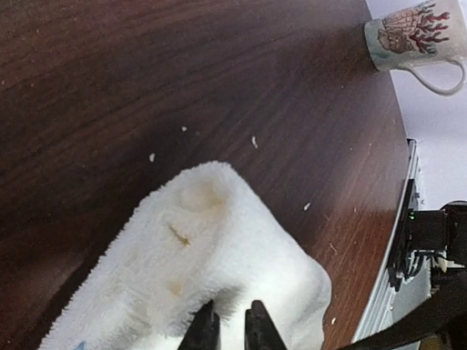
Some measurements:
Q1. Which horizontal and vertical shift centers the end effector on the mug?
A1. Right 23.8 cm / up 9.7 cm

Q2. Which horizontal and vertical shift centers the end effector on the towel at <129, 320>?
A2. Left 3.5 cm / down 0.1 cm

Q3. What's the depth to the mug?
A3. Roughly 30.3 cm

